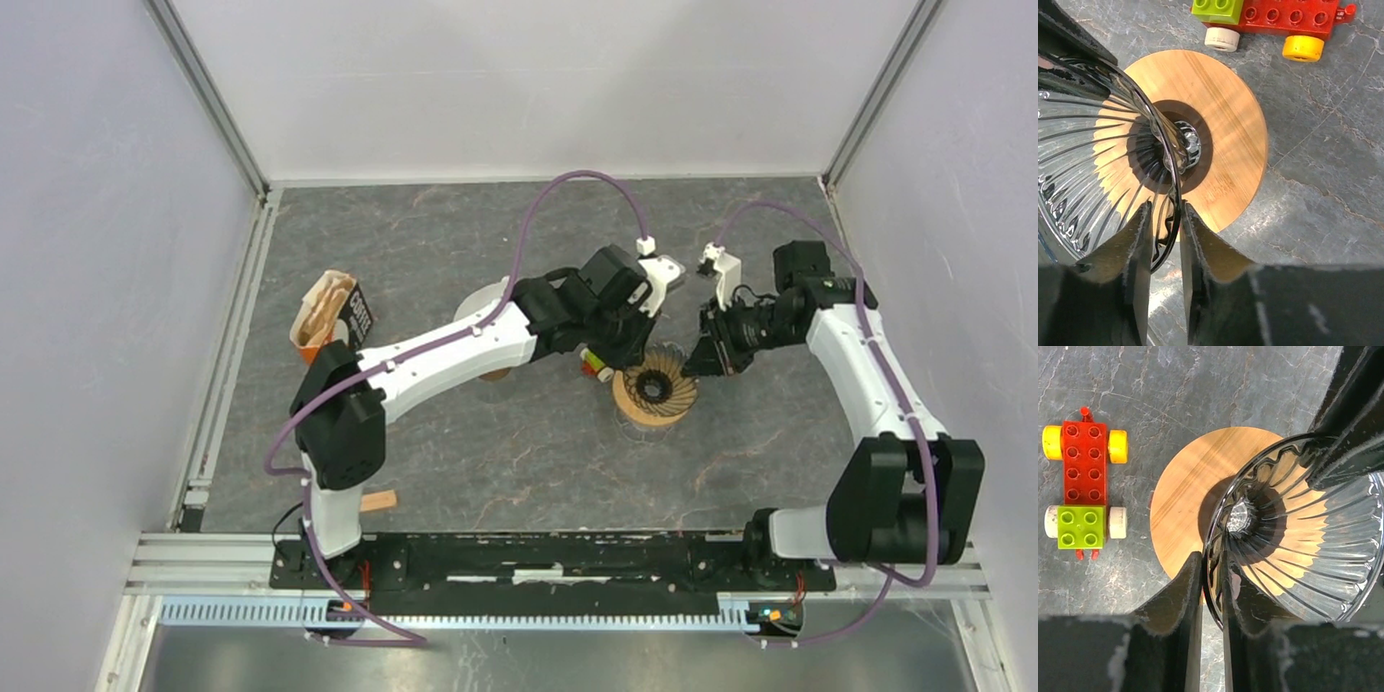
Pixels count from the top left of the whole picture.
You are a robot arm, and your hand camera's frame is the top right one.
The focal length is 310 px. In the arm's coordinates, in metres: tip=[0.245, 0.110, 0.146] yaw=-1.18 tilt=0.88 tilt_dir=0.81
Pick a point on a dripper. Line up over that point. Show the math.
Dripper: pixel (1097, 166)
Going straight down, the gripper lands at: (1198, 194)
Offset right in the picture: about -0.060 m
Offset up in the picture: about 0.016 m
Picture right, in the arm's axes = (cos(yaw), sin(yaw)) = (cos(-1.18), sin(-1.18)) = (0.381, -0.925)
Picture up, in the arm's axes = (-sin(yaw), cos(yaw)) = (0.925, 0.381)
Move = offset right * picture right + offset up * picture up = -0.060 * (0.381, -0.925) + 0.016 * (0.925, 0.381) = (-0.008, 0.062) m
New position = tip + move = (0.245, 0.110) + (-0.008, 0.062) = (0.237, 0.172) m
Length of the move = sqrt((-0.008)^2 + 0.062^2) = 0.063 m
Lined up before the move (within 0.02 m)? 0.063 >= 0.02, so no
